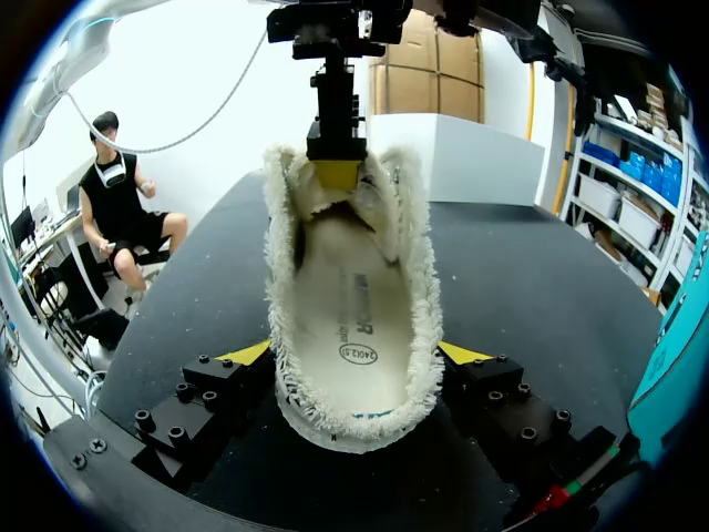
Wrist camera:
Query: Roughly how much farther back than the spot at pixel <521, 288> is the spot at pixel <506, 104> (cm)?
Result: about 85.0 centimetres
Query: Camera distance of the spot at pixel <347, 192> (cm)?
Result: about 15.8 centimetres
Query: Give me the depth of the spot at pixel <491, 109>. I need it in cm.
Result: about 116.3 centimetres
Query: The spot at pixel <166, 183> is how far from the spot at pixel <185, 425> (cm)?
Result: about 191.6 centimetres
Query: In this photo, does the spot at pixel <166, 183> lie less than 76 centimetres from the point the shot was taken from? Write 1 for yes and 0 for no.
Result: 0
Query: What distance separates the spot at pixel <182, 113> from the camera (cm)?
Result: about 101.0 centimetres
Query: How far is the spot at pixel <185, 425> from where the picture was taken (cm)?
Result: about 4.1 centimetres
Query: In three-dimensional space, how far apart are the spot at pixel <491, 109> and the spot at pixel <506, 104> (cm)?
Result: about 14.9 centimetres
